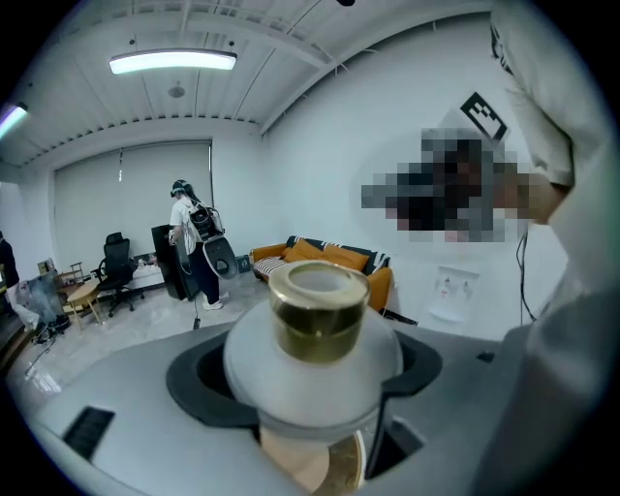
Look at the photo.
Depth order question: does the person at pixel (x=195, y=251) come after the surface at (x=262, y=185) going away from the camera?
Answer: No.
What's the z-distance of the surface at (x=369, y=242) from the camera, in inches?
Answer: ~55.7 in.
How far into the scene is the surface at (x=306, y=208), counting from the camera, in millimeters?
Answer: ~2072 mm.
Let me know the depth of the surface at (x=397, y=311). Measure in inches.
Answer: ~49.9 in.
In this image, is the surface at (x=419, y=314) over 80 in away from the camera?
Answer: No.
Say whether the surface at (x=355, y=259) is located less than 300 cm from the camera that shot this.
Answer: Yes.
